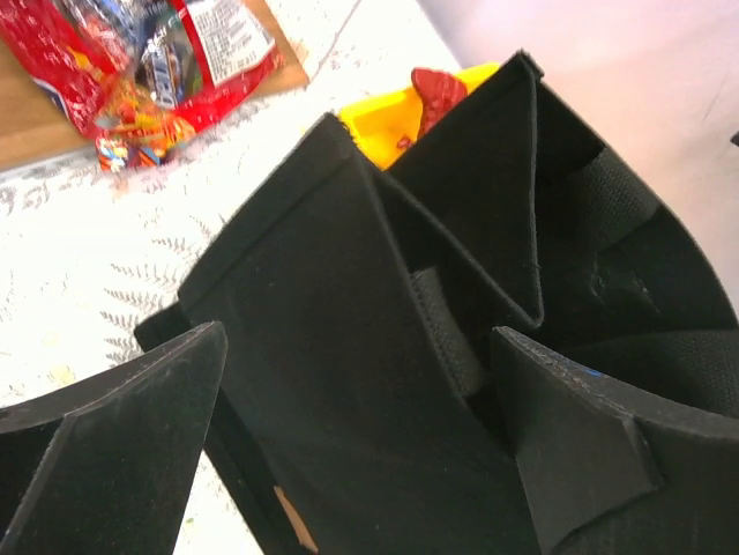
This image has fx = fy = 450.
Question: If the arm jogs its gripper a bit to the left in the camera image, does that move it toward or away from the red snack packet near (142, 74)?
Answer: Toward

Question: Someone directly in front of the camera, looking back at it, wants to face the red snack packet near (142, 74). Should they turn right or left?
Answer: Right

